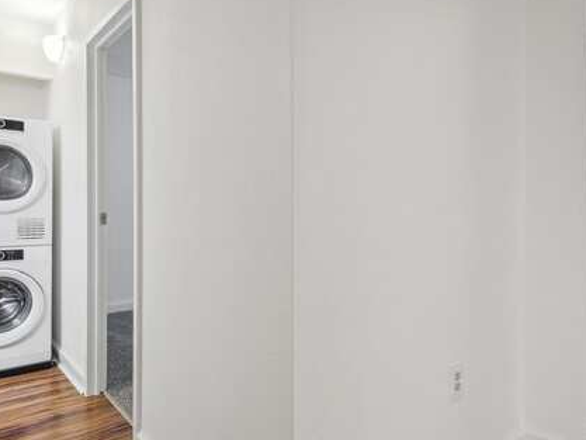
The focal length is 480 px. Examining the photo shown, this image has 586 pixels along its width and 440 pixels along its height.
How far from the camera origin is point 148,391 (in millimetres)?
2121

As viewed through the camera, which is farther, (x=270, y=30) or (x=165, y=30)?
(x=165, y=30)

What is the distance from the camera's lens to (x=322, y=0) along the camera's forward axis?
134cm

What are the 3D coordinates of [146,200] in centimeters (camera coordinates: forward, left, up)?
(211, 64, 8)

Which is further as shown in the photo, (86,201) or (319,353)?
(86,201)

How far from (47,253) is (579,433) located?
3.37 m

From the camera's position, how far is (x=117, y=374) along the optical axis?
3219 mm

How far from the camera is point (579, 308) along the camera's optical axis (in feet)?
6.54

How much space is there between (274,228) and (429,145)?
0.69 m

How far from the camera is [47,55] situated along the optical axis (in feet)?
11.7

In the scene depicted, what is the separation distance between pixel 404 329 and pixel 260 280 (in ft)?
1.75

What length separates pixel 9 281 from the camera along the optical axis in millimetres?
3308

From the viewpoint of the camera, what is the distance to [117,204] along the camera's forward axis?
209 inches

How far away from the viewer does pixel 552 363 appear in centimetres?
207

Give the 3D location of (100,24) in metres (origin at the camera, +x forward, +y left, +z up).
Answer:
(2.62, 1.03, 1.05)

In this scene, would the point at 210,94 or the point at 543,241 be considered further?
the point at 543,241

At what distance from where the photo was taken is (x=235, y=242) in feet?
4.93

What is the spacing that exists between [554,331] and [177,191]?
5.65 ft

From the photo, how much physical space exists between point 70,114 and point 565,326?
3.14 metres

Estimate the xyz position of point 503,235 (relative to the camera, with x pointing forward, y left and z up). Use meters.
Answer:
(2.04, -0.92, -0.07)

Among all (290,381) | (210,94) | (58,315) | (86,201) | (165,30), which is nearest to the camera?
(290,381)

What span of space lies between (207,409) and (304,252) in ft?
2.47

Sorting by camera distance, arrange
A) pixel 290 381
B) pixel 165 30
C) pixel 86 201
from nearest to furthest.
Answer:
pixel 290 381 < pixel 165 30 < pixel 86 201
